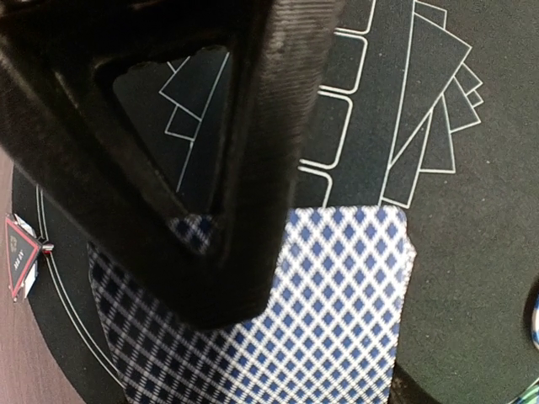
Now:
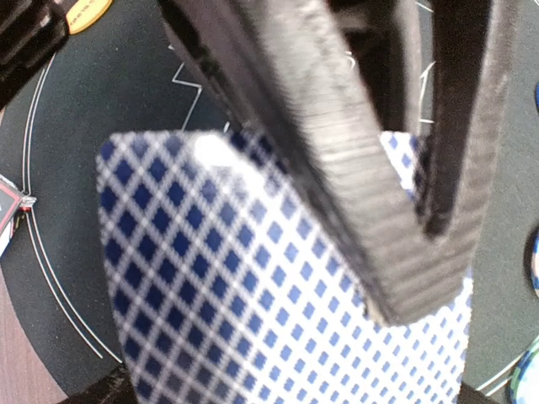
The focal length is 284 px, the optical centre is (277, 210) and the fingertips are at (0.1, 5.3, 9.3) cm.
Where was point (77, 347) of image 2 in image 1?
[102, 377]
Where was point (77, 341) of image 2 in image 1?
[102, 373]
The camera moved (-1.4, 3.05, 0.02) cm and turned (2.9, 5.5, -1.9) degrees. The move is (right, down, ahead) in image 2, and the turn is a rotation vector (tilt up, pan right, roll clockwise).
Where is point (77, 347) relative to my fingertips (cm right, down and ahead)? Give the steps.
In image 1: (102, 377)
Lens distortion: too large to triangulate
Estimated depth: about 11.0 cm
Right of the camera: about -10.3 cm
Down from the camera: about 7.1 cm
From the fingertips = (right, down, depth) - fingertips = (-10.3, 7.1, 11.0) - (0.1, 5.3, 9.3) = (-10.4, 1.8, 1.7) cm
Would closing now pinch that exact spot? no
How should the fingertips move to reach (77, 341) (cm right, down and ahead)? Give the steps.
In image 1: (102, 373)
Lens distortion: too large to triangulate
Estimated depth: about 11.1 cm
Right of the camera: about -10.3 cm
Down from the camera: about 6.7 cm
From the fingertips = (right, down, depth) - fingertips = (-10.3, 6.7, 11.1) - (0.1, 5.3, 9.3) = (-10.4, 1.4, 1.8) cm
Would closing now pinch that exact spot? no
